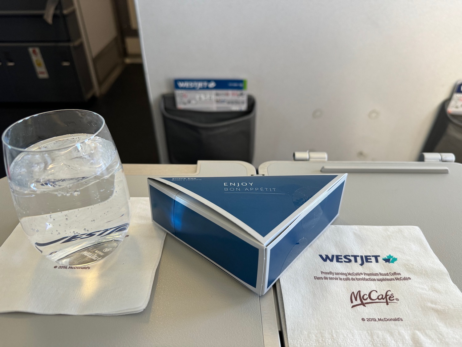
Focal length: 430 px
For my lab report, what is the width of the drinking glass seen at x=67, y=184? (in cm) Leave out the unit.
8.1
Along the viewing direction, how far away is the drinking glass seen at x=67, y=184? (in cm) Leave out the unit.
29.1
